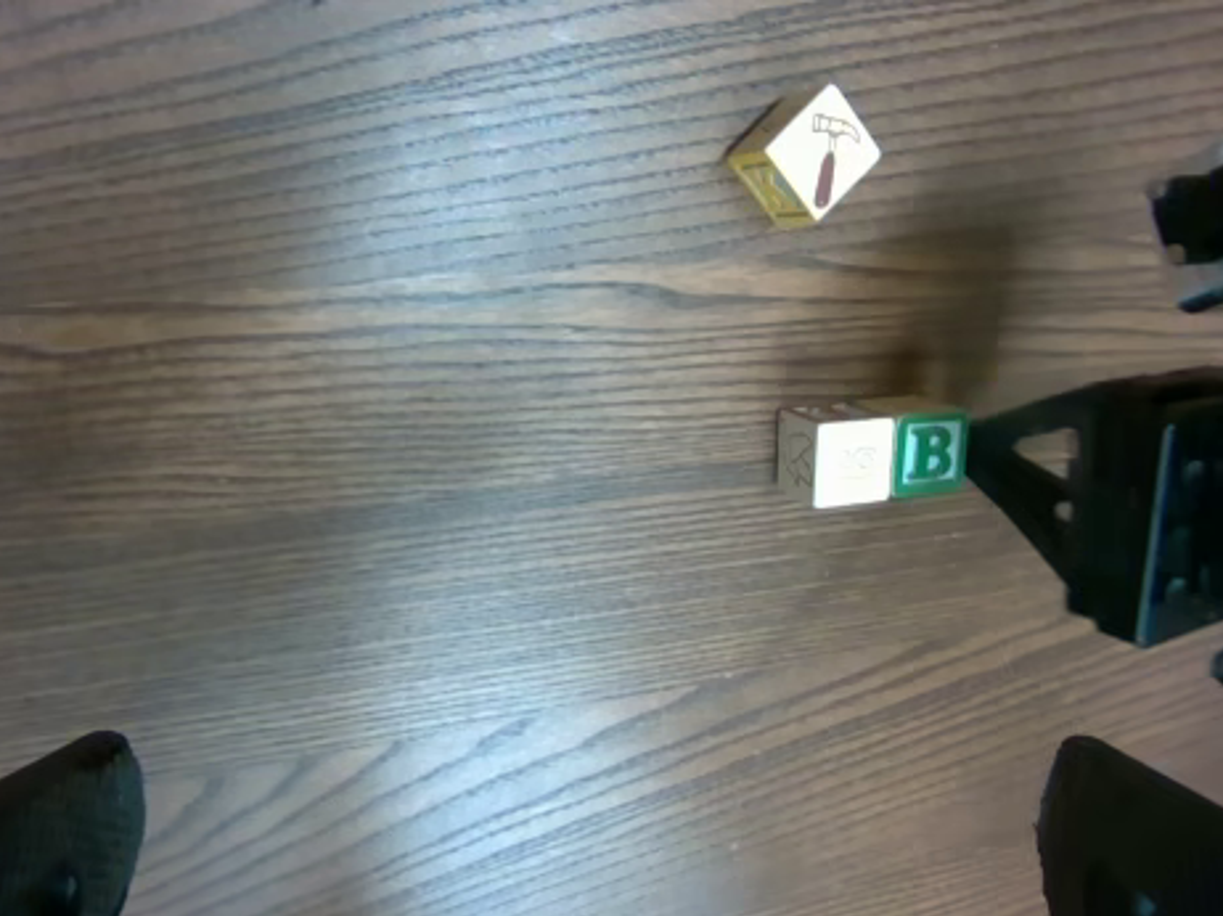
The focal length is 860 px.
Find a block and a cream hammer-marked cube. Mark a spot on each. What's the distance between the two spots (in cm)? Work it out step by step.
Block: pixel (806, 154), depth ≈ 26.5 cm
Cream hammer-marked cube: pixel (872, 451), depth ≈ 30.0 cm
Gap across the image ≈ 9.6 cm
Depth gap = 30.0 - 26.5 = 3.5 cm
Total distance = √(gap across the image² + depth gap²) = √(9.6² + 3.5²) = 10.2 cm
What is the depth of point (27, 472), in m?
0.258
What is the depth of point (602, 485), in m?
0.309
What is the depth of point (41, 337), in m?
0.249
